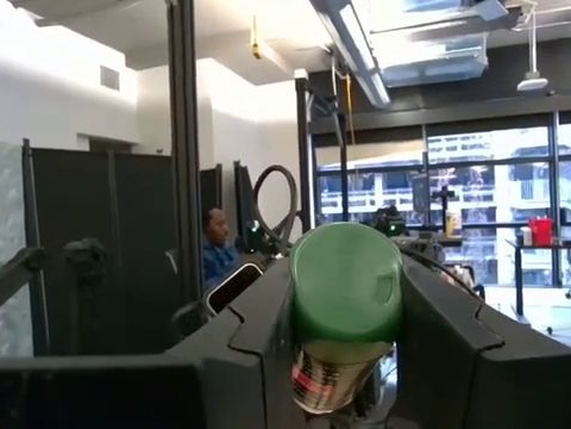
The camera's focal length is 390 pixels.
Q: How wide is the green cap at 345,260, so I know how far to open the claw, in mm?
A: The green cap at 345,260 measures 25 millimeters across.
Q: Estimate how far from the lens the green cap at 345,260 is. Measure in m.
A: From where the picture was taken, the green cap at 345,260 is about 0.094 meters away.
